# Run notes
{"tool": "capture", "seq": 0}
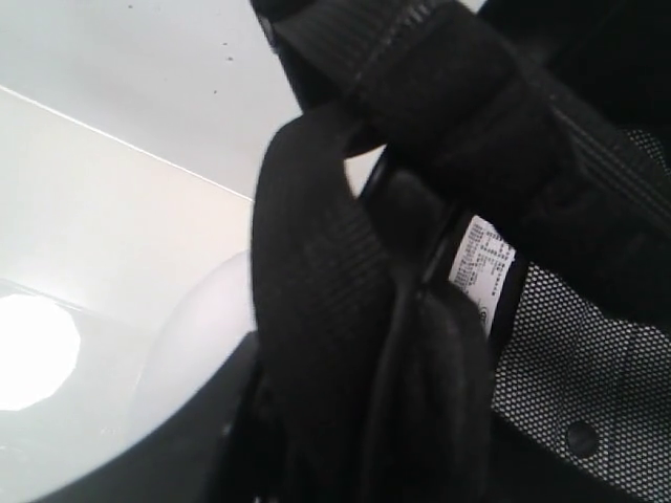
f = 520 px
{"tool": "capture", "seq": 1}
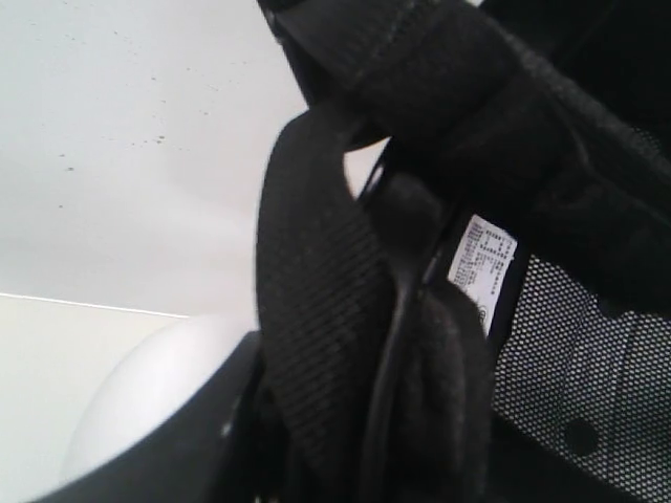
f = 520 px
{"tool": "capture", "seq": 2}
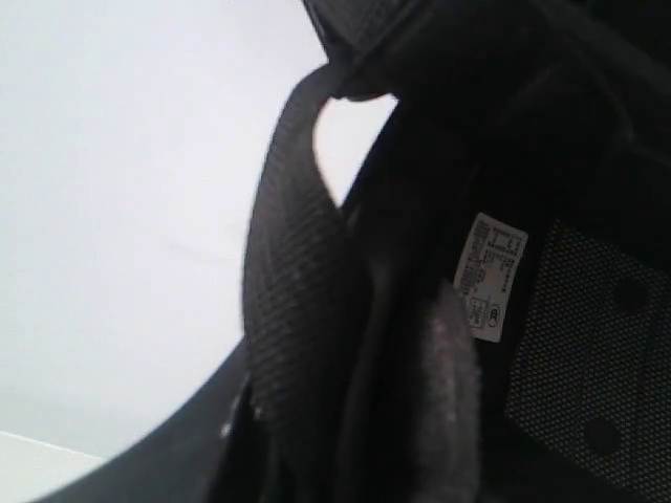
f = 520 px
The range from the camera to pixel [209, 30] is 49.0 cm.
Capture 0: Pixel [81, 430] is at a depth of 62.4 cm.
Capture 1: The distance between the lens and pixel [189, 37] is 51.4 cm.
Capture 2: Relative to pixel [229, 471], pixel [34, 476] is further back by 123.9 cm.
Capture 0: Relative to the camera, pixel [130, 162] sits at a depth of 73.2 cm.
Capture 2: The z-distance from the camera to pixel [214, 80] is 52.5 cm.
